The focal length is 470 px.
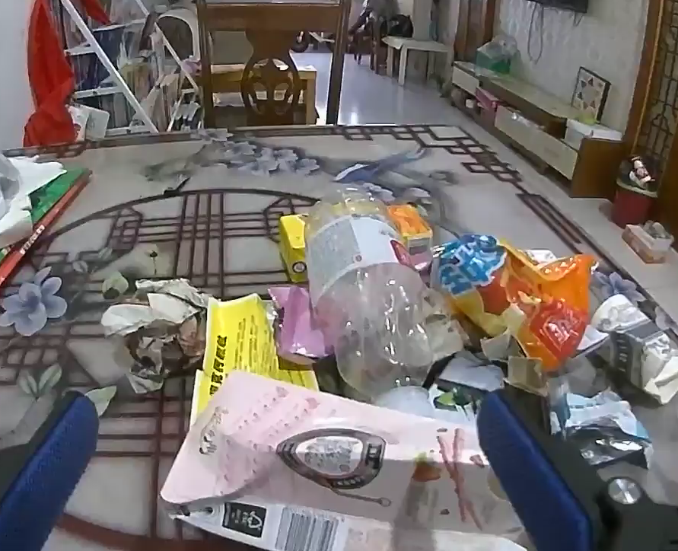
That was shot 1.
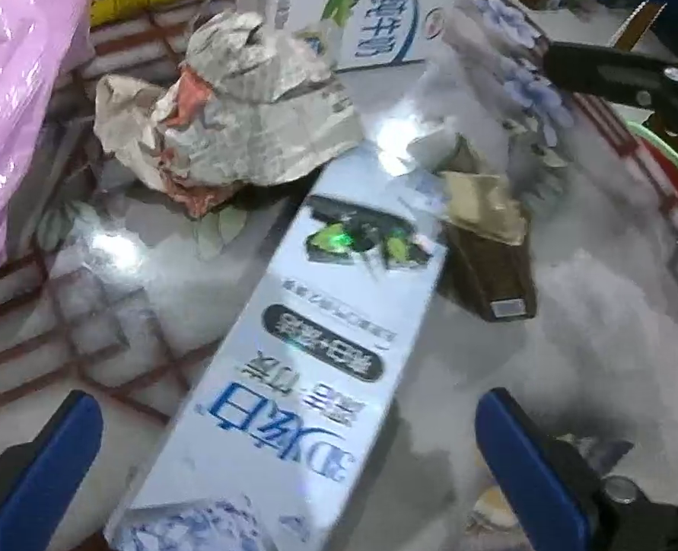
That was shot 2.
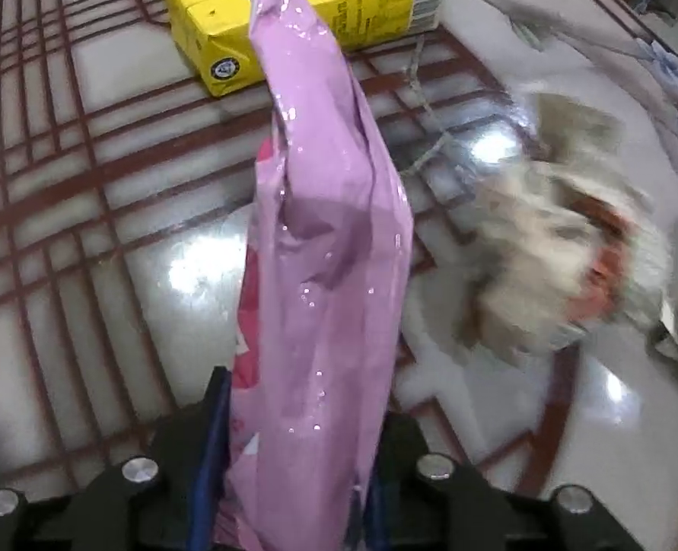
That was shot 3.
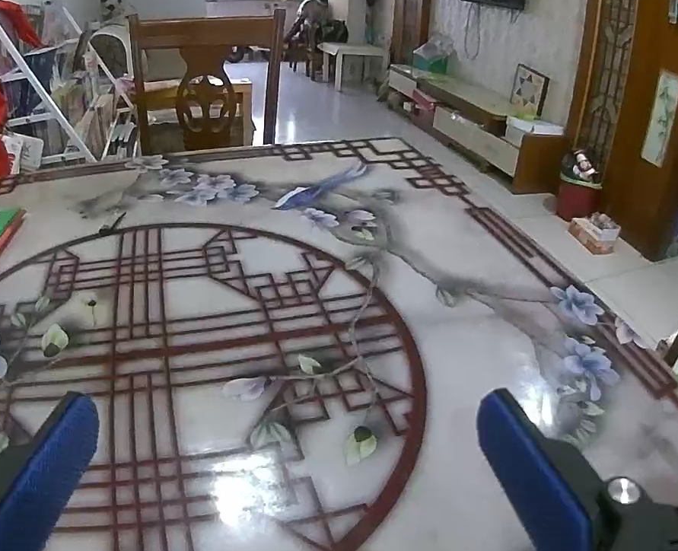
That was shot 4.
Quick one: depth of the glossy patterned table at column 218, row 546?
22.4 cm
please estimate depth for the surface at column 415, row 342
38.4 cm
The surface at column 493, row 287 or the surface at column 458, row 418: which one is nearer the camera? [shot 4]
the surface at column 458, row 418
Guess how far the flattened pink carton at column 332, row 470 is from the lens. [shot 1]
17.4 cm
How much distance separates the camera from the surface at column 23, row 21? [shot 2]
11.5 cm
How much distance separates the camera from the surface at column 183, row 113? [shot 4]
115.2 cm
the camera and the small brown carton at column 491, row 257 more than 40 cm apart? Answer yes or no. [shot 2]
no
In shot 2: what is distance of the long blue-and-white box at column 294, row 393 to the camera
11.8 cm
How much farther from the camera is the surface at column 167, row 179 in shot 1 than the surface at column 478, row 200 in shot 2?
44.6 cm
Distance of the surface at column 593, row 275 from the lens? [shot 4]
195.3 cm
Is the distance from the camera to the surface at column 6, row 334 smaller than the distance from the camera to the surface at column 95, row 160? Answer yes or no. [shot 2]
yes
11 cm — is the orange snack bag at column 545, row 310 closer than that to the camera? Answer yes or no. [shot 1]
no
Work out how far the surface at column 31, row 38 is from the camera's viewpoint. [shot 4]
92.5 cm
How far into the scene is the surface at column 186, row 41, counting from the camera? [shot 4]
105.9 cm
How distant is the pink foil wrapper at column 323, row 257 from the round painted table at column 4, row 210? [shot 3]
15.9 cm
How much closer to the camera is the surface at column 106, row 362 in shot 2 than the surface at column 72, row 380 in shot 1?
15.8 cm
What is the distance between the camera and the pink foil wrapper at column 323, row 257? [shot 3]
7.9 cm
